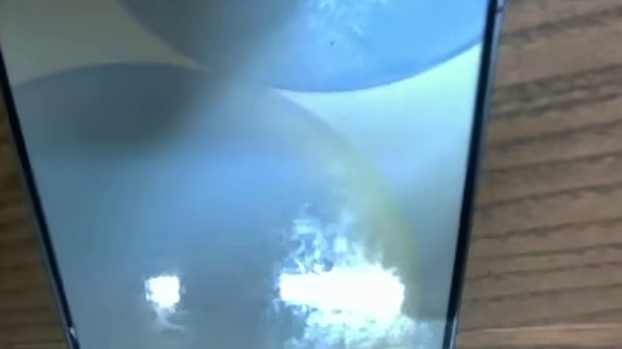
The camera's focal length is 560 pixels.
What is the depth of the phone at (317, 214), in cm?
9.5
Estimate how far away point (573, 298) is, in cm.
11.7
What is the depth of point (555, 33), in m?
0.091
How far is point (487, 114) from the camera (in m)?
0.087
